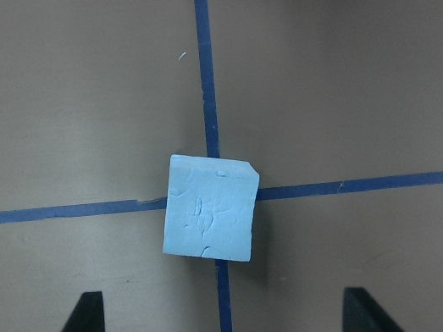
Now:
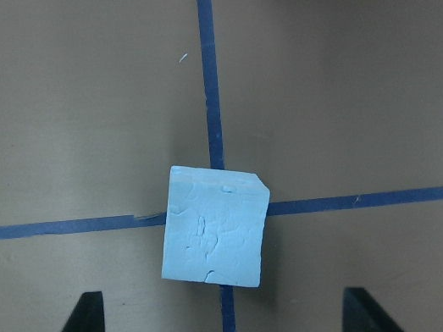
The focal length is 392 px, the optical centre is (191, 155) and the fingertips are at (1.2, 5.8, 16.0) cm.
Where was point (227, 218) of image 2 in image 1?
[221, 200]
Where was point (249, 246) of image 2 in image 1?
[241, 225]
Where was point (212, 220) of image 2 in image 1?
[208, 202]
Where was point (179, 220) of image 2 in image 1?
[178, 201]
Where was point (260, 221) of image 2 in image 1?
[251, 202]
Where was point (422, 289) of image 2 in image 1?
[406, 268]
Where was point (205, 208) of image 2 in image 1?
[202, 191]
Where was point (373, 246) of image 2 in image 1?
[357, 228]
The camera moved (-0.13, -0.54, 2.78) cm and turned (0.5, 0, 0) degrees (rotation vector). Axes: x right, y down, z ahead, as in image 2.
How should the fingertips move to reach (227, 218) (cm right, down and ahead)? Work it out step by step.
Match in image 1: (221, 200)
Lens distortion: small
Without the rotation = (221, 200) rotated by (-0.5, 0, 0) degrees = (221, 203)
Parallax in y = 203 − 218 = -15 px
Pixels from centre = 203 − 155 = 48 px
Depth = (focal length × move down − pixels from centre × move ahead) / parallax = (392 × (-0.54) − 48 × 2.78) / (-15) = (-211.68 − 133.44) / (-15) = -345.12 / (-15) = 23.0 cm
Right of the camera = (x − centre x) × depth / focal length = (227 − 191) × 23.0 / 392 = 2.1 cm
Down from the camera = (y − centre y) × depth / focal length = (218 − 155) × 23.0 / 392 = 3.7 cm
From the fingertips = (right, down, depth) − fingertips = (2.1, 3.7, 23.0) − (1.2, 5.8, 16.0) = (0.9, -2.1, 7.0) cm
Would closing now pinch that exact spot? no
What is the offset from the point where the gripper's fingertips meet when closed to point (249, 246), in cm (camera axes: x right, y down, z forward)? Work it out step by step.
Match in image 1: (241, 225)
Lens distortion: small
Without the rotation = (241, 225) rotated by (-0.5, 0, 0) degrees = (241, 229)
Parallax in y = 229 − 246 = -17 px
Pixels from centre = 229 − 155 = 74 px
Depth = (focal length × move down − pixels from centre × move ahead) / parallax = (392 × (-0.54) − 74 × 2.78) / (-17) = (-211.68 − 205.72) / (-17) = -417.4 / (-17) = 24.6 cm
Right of the camera = (x − centre x) × depth / focal length = (249 − 191) × 24.6 / 392 = 3.6 cm
Down from the camera = (y − centre y) × depth / focal length = (246 − 155) × 24.6 / 392 = 5.7 cm
From the fingertips = (right, down, depth) − fingertips = (3.6, 5.7, 24.6) − (1.2, 5.8, 16.0) = (2.4, -0.1, 8.6) cm
Would closing now pinch that exact spot? no
